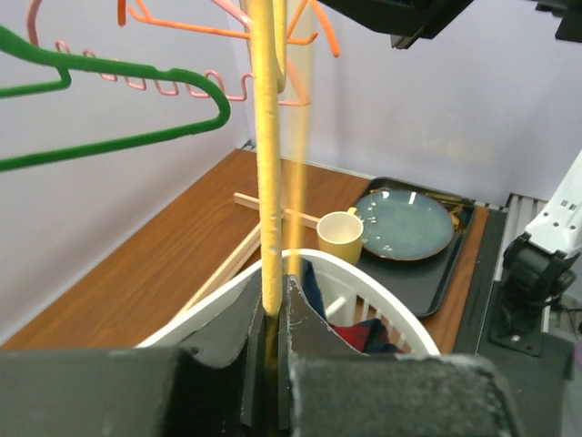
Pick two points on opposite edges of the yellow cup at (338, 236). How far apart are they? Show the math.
True size ≈ 7.6 cm
Edges: (317, 235), (361, 239)
Size in the image = √((361 − 317)² + (239 − 235)²) = 44 px
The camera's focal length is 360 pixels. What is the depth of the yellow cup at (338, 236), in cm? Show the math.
Distance from the camera = focal length × true size / size in the image = 360 × 7.6 / 44 = 62.2 cm
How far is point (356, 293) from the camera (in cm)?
49.0
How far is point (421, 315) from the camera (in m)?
0.59
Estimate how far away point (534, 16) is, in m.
0.58
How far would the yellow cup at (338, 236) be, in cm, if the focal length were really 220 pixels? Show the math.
Distance from the camera = focal length × true size / size in the image = 220 × 7.6 / 44 = 38.0 cm
